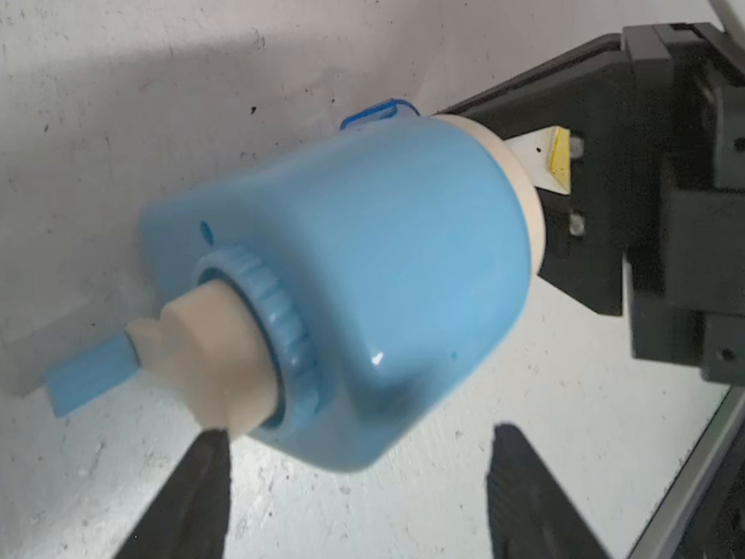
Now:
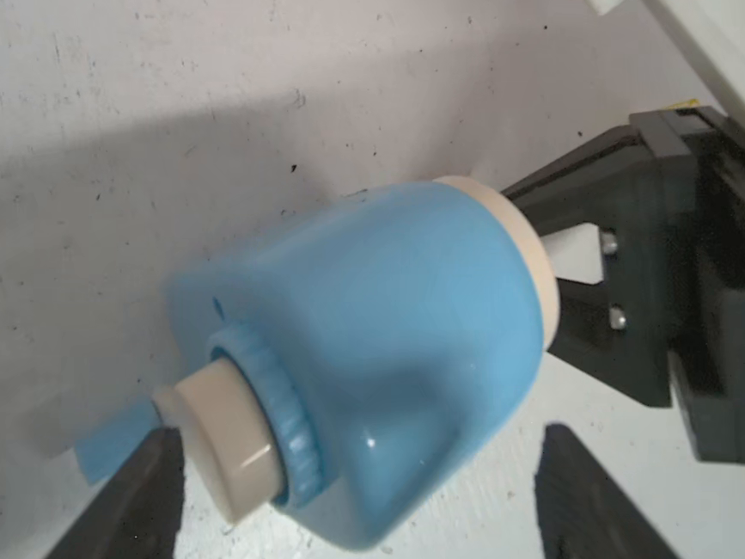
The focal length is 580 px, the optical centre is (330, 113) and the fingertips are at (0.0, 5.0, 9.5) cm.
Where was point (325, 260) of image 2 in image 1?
[326, 183]
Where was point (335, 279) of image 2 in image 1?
[338, 203]
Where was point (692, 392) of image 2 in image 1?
[635, 293]
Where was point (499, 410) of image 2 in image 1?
[492, 336]
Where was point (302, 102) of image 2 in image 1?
[262, 44]
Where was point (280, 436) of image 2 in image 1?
[279, 354]
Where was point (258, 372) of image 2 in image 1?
[257, 291]
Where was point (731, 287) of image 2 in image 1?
[681, 188]
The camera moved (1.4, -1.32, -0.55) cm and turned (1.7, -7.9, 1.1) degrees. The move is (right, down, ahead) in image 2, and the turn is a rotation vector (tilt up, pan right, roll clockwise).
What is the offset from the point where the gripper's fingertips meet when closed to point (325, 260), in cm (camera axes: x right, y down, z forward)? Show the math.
In image 1: (326, 183)
Lens distortion: small
With the camera's turn undone = (326, 183) rotated by (-1.7, 7.9, -1.1) degrees = (408, 201)
Shift in x = 408 - 325 = 83 px
Pixels from centre = 408 - 330 = 78 px
Depth = (focal length * move right - pixels from centre * move ahead) / shift = (580 * 1.4 - 78 * (-0.55)) / 83 = (812 - (-42.9)) / 83 = 854.9 / 83 = 10.3 cm
Right of the camera: about -0.1 cm
Down from the camera: about 2.4 cm
Offset = (right, down, depth) - fingertips = (-0.1, 2.4, 10.3) - (0.0, 5.0, 9.5) = (-0.1, -2.6, 0.8) cm
Between the fingers? no
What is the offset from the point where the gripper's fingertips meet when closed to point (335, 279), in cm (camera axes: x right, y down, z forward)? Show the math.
In image 1: (338, 203)
Lens distortion: small
With the camera's turn undone = (338, 203) rotated by (-1.7, 7.9, -1.1) degrees = (421, 221)
Shift in x = 421 - 335 = 86 px
Pixels from centre = 421 - 330 = 91 px
Depth = (focal length * move right - pixels from centre * move ahead) / shift = (580 * 1.4 - 91 * (-0.55)) / 86 = (812 - (-50.05)) / 86 = 862.05 / 86 = 10.0 cm
Right of the camera: about 0.1 cm
Down from the camera: about 2.7 cm
Offset = (right, down, depth) - fingertips = (0.1, 2.7, 10.0) - (0.0, 5.0, 9.5) = (0.1, -2.3, 0.5) cm
Between the fingers? no
